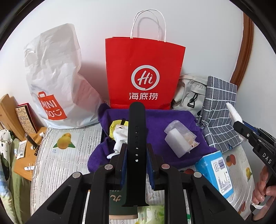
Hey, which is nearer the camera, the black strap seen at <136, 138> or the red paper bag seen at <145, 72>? Should be the black strap.
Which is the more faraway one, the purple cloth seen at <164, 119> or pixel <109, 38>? That's the purple cloth seen at <164, 119>.
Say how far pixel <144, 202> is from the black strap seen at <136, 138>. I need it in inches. Close to 3.0 inches.
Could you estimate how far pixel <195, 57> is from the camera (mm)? About 365 millimetres from the camera.
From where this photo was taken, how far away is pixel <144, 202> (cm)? That's 9.0 centimetres.
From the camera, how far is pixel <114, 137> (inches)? That's 10.4 inches.
